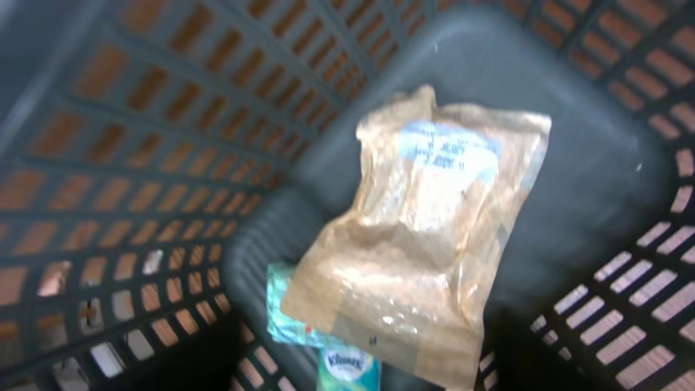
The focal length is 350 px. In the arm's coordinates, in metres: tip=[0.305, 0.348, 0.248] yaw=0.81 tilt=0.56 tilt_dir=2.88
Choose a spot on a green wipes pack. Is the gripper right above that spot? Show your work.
Green wipes pack: pixel (288, 330)
Going straight down, the gripper lands at: (414, 247)
Offset right in the image: about -0.112 m
Offset up in the image: about -0.080 m
Image right, in the arm's axes = (cos(yaw), sin(yaw)) = (cos(0.81), sin(0.81)) = (0.689, 0.724)
Image up, in the arm's axes = (-sin(yaw), cos(yaw)) = (-0.724, 0.689)
Move = offset right * image right + offset up * image up = -0.112 * (0.689, 0.724) + (-0.080) * (-0.724, 0.689) = (-0.019, -0.136) m
New position = tip + move = (0.305, 0.348) + (-0.019, -0.136) = (0.286, 0.212) m
Length of the move = sqrt((-0.019)^2 + (-0.136)^2) = 0.137 m
Lined up (within 0.02 m)? 0.137 >= 0.02, so no
